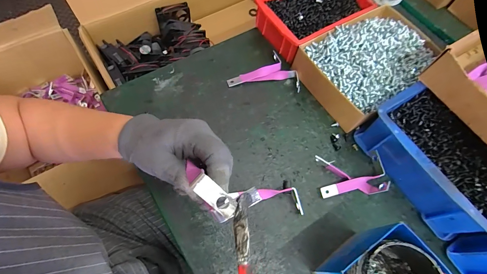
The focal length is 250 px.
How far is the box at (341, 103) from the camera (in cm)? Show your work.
Edges: (315, 99), (407, 18)
Physical size ≈ 21.0 cm
Size in the image = √((407 − 315)² + (99 − 18)²) = 123 px
Distance = focal length × physical size ÷ size in the image = 250 × 21.0 ÷ 123 = 42.7 cm
